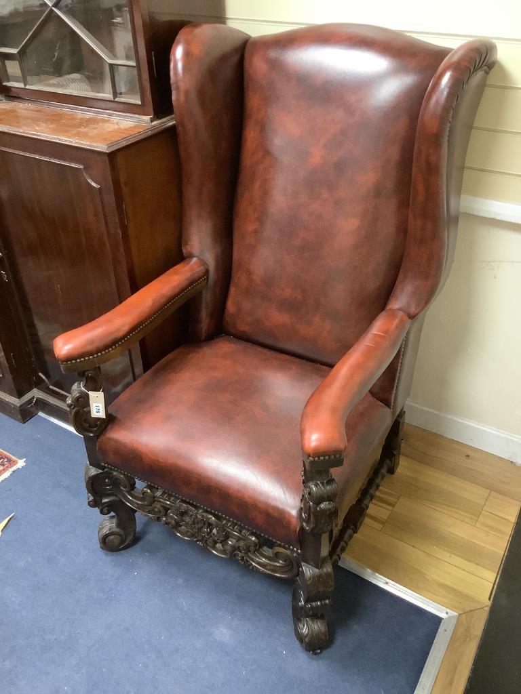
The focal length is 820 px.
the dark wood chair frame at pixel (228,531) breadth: 60 cm
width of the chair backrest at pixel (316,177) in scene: 67 cm
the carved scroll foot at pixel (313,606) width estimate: 8 cm
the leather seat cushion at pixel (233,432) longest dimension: 61 cm
